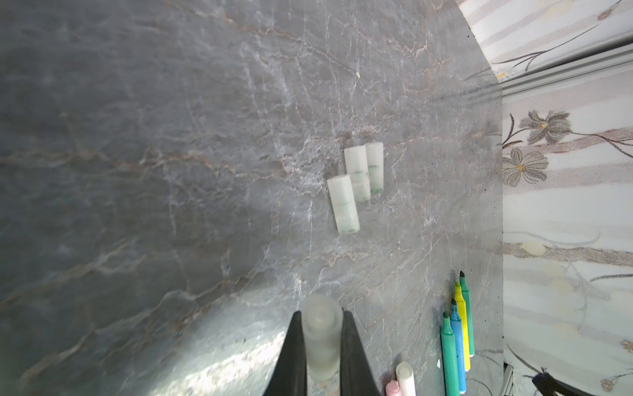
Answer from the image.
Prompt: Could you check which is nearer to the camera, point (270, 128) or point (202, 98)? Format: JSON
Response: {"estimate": "point (202, 98)"}

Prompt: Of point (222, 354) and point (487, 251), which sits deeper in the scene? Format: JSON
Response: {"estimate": "point (487, 251)"}

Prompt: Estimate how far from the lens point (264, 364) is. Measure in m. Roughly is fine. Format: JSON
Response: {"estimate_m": 0.12}

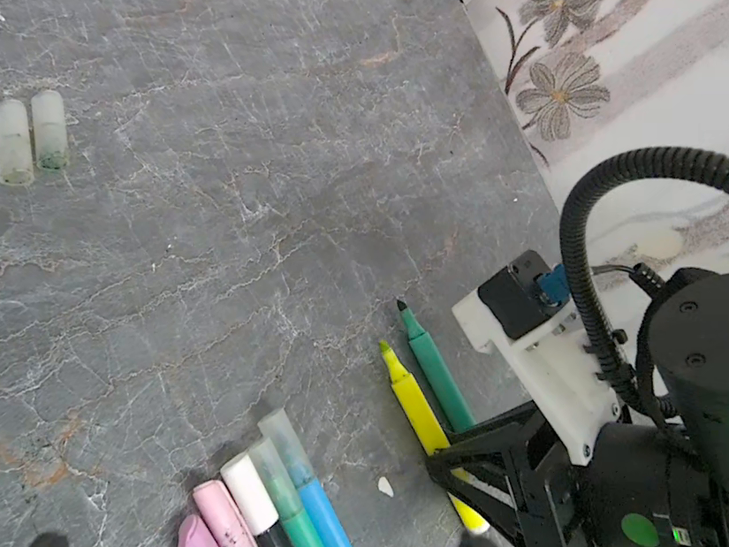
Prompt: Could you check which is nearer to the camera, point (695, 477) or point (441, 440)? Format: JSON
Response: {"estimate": "point (695, 477)"}

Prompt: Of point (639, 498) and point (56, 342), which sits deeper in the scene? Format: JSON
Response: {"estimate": "point (639, 498)"}

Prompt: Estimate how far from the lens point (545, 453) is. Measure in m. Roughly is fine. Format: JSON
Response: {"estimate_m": 0.32}

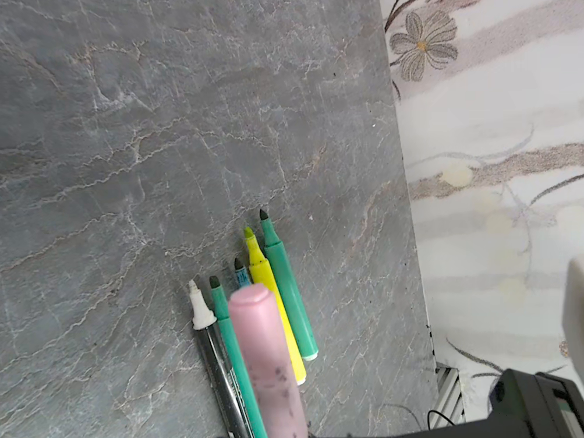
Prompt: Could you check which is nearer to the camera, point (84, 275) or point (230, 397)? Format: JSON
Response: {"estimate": "point (84, 275)"}

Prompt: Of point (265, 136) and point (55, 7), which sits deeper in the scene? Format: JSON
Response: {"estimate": "point (265, 136)"}

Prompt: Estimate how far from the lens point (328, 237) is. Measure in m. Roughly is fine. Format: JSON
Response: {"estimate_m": 0.38}

